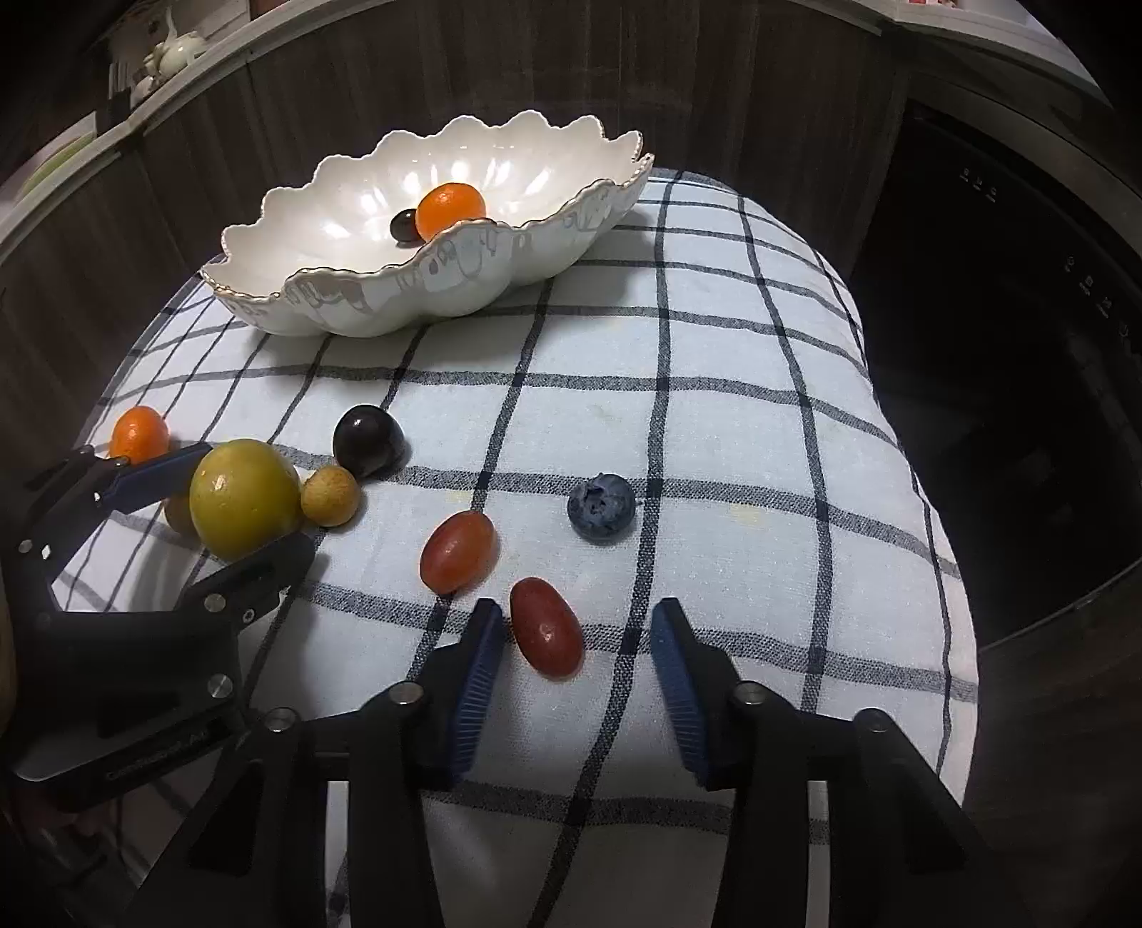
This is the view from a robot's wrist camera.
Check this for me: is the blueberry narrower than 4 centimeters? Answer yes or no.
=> yes
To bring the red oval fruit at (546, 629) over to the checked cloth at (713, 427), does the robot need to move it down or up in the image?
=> up
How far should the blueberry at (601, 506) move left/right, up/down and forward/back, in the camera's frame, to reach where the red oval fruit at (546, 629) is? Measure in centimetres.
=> left: 1.6 centimeters / down: 3.2 centimeters / back: 2.0 centimeters
